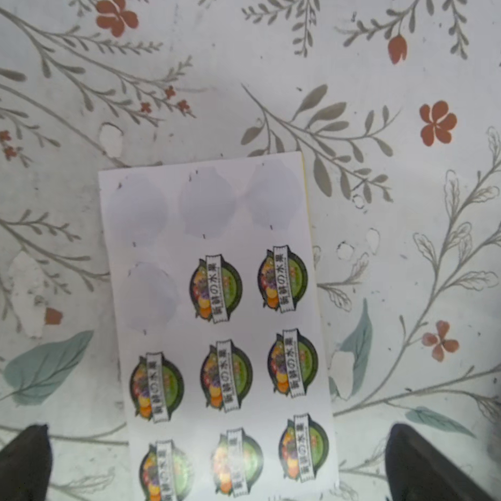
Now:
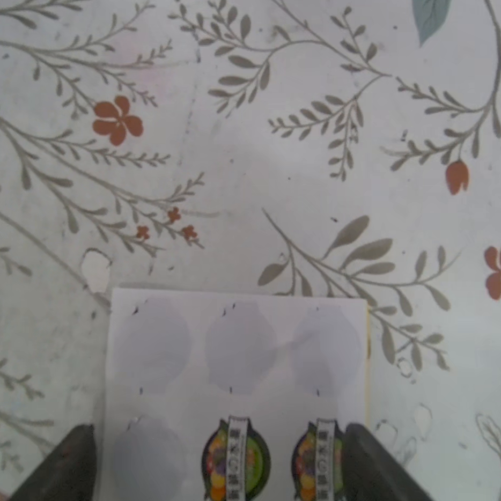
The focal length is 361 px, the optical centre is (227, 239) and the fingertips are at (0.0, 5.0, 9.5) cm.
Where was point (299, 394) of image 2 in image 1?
[257, 230]
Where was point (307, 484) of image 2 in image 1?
[271, 295]
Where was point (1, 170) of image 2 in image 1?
[25, 62]
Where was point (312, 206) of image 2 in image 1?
[281, 79]
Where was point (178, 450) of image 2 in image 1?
[170, 285]
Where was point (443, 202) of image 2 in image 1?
[387, 70]
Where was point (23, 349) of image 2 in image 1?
[60, 204]
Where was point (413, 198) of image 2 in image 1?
[362, 68]
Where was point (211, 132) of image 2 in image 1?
[195, 22]
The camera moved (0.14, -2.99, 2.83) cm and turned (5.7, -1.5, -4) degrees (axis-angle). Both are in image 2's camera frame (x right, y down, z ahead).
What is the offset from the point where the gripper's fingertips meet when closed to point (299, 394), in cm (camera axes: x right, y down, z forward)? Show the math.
In image 1: (257, 230)
Lens distortion: small, but non-square pixels can throw off triangulation
Estimated depth ≈ 9.7 cm
Right of the camera ≈ 2.0 cm
Down from the camera ≈ 3.9 cm
Offset = (right, down, depth) - fingertips = (2.0, 3.9, 9.7) - (0.0, 5.0, 9.5) = (2.0, -1.1, 0.2) cm
Between the fingers? maybe
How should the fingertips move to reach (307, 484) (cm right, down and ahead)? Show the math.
In image 1: (271, 295)
Lens distortion: small
With the camera's turn undone = (271, 295) rotated by (-5.7, 1.5, 4) degrees = (276, 336)
Shift in y = 336 - 484 = -148 px
Pixels from centre = 336 - 239 = 97 px
Depth = (focal length * move down - pixels from centre * move ahead) / shift = (361 * (-2.99) - 97 * 2.83) / (-148) = (-1079.39 - 274.51) / (-148) = -1353.9 / (-148) = 9.1 cm
Right of the camera ≈ 2.1 cm
Down from the camera ≈ 5.8 cm
Offset = (right, down, depth) - fingertips = (2.1, 5.8, 9.1) - (0.0, 5.0, 9.5) = (2.1, 0.8, -0.4) cm
Between the fingers? maybe
